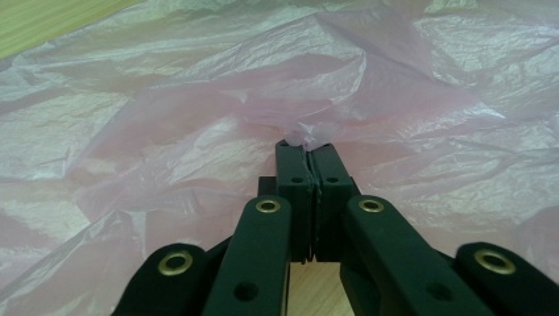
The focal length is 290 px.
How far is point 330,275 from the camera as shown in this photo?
0.411 ft

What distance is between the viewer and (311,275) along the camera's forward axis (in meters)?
0.125

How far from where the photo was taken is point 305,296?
0.397 feet

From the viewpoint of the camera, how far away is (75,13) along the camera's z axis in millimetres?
278

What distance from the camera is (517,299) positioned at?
0.049 m

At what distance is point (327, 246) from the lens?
8.7 cm

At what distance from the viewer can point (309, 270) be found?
125mm
